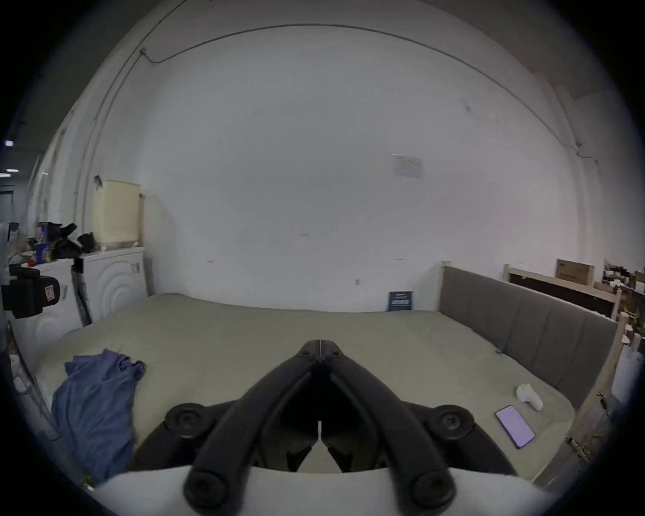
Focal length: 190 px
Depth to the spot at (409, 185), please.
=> Its depth is about 1.119 m.
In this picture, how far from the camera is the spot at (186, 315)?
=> Around 0.864 m.
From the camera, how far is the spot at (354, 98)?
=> Around 1.033 m.
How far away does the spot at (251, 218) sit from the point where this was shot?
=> It's roughly 1.133 m from the lens.
